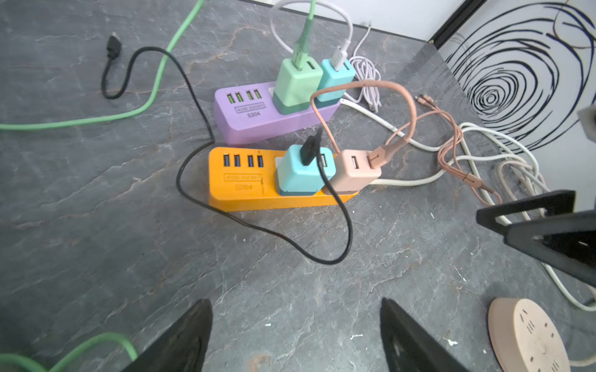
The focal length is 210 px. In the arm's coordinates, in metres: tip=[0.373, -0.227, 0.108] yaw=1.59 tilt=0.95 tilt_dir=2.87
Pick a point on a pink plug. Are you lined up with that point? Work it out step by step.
Pink plug: at (351, 174)
Going straight down, the gripper lands at: (248, 300)
Gap right in the image ≈ 0.066 m
Gap up in the image ≈ 0.093 m
Image right, in the arm's axes = (cos(yaw), sin(yaw)) = (cos(1.59), sin(1.59)) = (-0.019, 1.000)
Image up, in the arm's axes = (-sin(yaw), cos(yaw)) = (-1.000, -0.019)
Move = gap right · image right + gap up · image up = 0.066 · (-0.019, 1.000) + 0.093 · (-1.000, -0.019) = (-0.094, 0.064) m
New position = tip + move = (0.373, -0.227) + (-0.094, 0.064) = (0.279, -0.163) m
Length of the move = √((-0.094)² + 0.064²) = 0.114 m
Lined up (within 0.02 m)? 0.114 ≥ 0.02, so no
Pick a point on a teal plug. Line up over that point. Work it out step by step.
Teal plug: at (300, 175)
Going straight down, the gripper lands at: (248, 300)
Gap right in the image ≈ 0.019 m
Gap up in the image ≈ 0.083 m
Image right, in the arm's axes = (cos(yaw), sin(yaw)) = (cos(1.59), sin(1.59)) = (-0.019, 1.000)
Image up, in the arm's axes = (-sin(yaw), cos(yaw)) = (-1.000, -0.019)
Move = gap right · image right + gap up · image up = 0.019 · (-0.019, 1.000) + 0.083 · (-1.000, -0.019) = (-0.083, 0.017) m
New position = tip + move = (0.373, -0.227) + (-0.083, 0.017) = (0.290, -0.210) m
Length of the move = √((-0.083)² + 0.017²) = 0.085 m
Lined up to begin with (within 0.02 m)? 0.085 ≥ 0.02, so no
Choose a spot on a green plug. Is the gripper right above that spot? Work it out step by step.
Green plug: at (296, 87)
Going straight down, the gripper lands at: (248, 300)
Gap right in the image ≈ 0.017 m
Gap up in the image ≈ 0.177 m
Image right, in the arm's axes = (cos(yaw), sin(yaw)) = (cos(1.59), sin(1.59)) = (-0.019, 1.000)
Image up, in the arm's axes = (-sin(yaw), cos(yaw)) = (-1.000, -0.019)
Move = gap right · image right + gap up · image up = 0.017 · (-0.019, 1.000) + 0.177 · (-1.000, -0.019) = (-0.177, 0.014) m
New position = tip + move = (0.373, -0.227) + (-0.177, 0.014) = (0.196, -0.213) m
Length of the move = √((-0.177)² + 0.014²) = 0.178 m
Lined up (within 0.02 m)? 0.178 ≥ 0.02, so no
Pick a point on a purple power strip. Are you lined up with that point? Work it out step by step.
Purple power strip: at (255, 118)
Going straight down, the gripper lands at: (248, 300)
Gap right in the image ≈ -0.014 m, after correcting for the viewing angle (in raw pixels, the point is right of the landing spot)
Gap up in the image ≈ 0.160 m
Image right, in the arm's axes = (cos(yaw), sin(yaw)) = (cos(1.59), sin(1.59)) = (-0.019, 1.000)
Image up, in the arm's axes = (-sin(yaw), cos(yaw)) = (-1.000, -0.019)
Move = gap right · image right + gap up · image up = -0.014 · (-0.019, 1.000) + 0.160 · (-1.000, -0.019) = (-0.160, -0.017) m
New position = tip + move = (0.373, -0.227) + (-0.160, -0.017) = (0.213, -0.244) m
Length of the move = √((-0.160)² + (-0.017)²) = 0.161 m
Lined up (within 0.02 m)? 0.161 ≥ 0.02, so no
